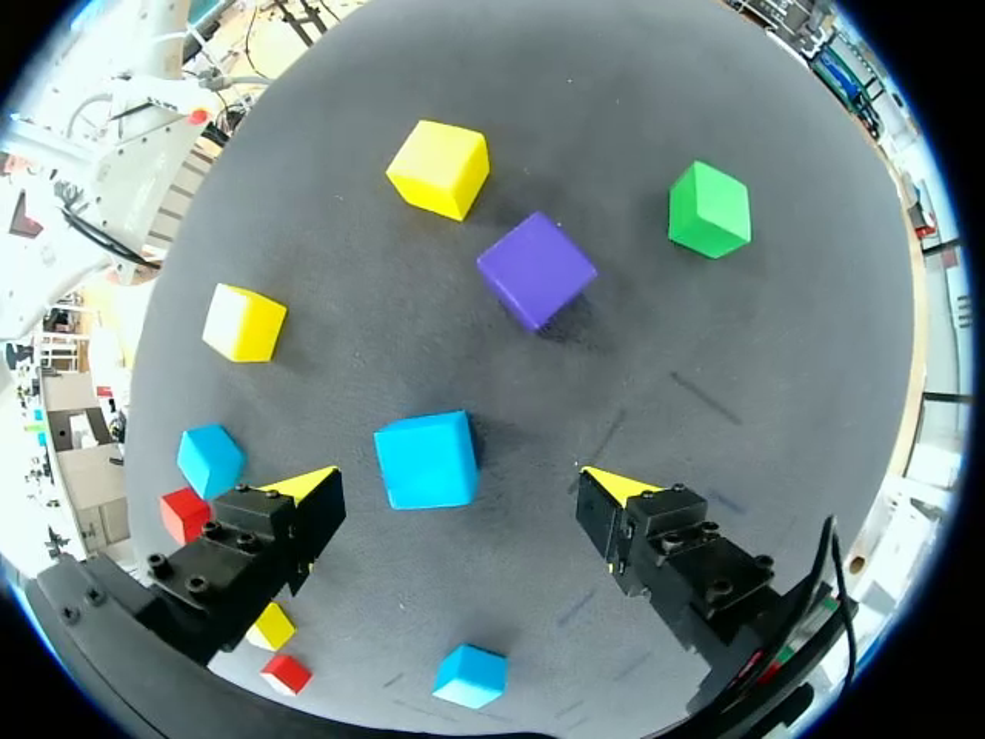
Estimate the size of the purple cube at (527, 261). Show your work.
Physical span ≈ 3.0 cm
Edge pixels: (504, 236), (567, 304)
Span in the image = √((567 − 504)² + (304 − 236)²) = 93 px
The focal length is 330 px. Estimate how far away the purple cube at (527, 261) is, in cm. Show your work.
Depth = focal length × physical span / span in the image = 330 × 3.0 / 93 = 10.6 cm
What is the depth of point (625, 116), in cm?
12.4
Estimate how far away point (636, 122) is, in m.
0.123
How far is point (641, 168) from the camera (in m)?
0.124
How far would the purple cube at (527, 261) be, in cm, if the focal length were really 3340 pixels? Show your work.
Depth = focal length × physical span / span in the image = 3340 × 3.0 / 93 = 107.7 cm
